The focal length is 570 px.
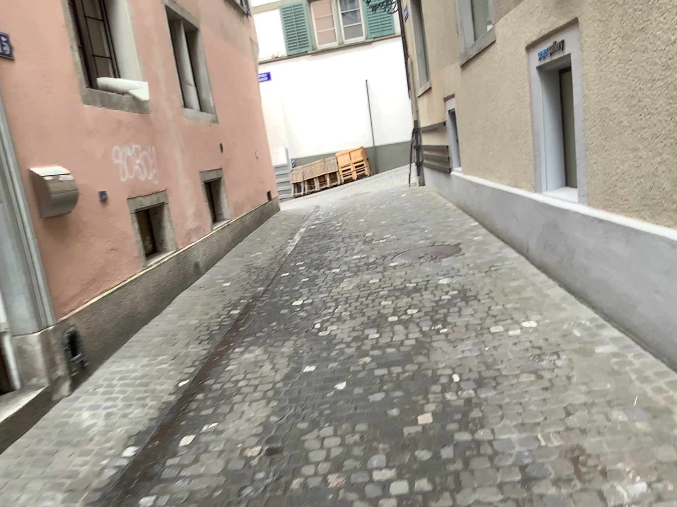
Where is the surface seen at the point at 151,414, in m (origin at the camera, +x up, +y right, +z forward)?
(-0.95, -1.07, 3.34)

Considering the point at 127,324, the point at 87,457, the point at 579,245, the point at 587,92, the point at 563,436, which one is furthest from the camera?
the point at 127,324

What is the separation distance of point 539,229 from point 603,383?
6.72 feet

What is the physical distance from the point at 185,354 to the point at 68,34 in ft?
8.60

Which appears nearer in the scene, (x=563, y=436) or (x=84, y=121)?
(x=563, y=436)

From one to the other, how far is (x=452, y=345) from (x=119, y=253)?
9.35 ft

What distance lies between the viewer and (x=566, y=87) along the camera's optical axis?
4066mm

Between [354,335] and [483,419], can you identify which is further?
[354,335]

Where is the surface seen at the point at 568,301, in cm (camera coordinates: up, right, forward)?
(-33, 165, 396)

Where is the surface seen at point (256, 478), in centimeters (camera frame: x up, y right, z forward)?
(-101, -34, 254)

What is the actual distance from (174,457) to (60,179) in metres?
2.13

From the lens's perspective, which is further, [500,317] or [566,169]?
[566,169]

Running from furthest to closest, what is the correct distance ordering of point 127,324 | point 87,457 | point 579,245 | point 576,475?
point 127,324 → point 579,245 → point 87,457 → point 576,475

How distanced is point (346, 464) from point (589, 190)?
7.74ft

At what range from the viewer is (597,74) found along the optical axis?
3279 millimetres

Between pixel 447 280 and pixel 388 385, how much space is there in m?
1.93

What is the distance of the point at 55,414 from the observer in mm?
3424

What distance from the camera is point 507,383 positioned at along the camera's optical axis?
9.71ft

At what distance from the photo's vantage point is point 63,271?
3785mm

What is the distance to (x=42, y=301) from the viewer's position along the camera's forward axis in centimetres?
357

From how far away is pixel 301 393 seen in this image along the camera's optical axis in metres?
3.30

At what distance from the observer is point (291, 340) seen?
4172mm

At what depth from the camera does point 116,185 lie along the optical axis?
4.93 meters
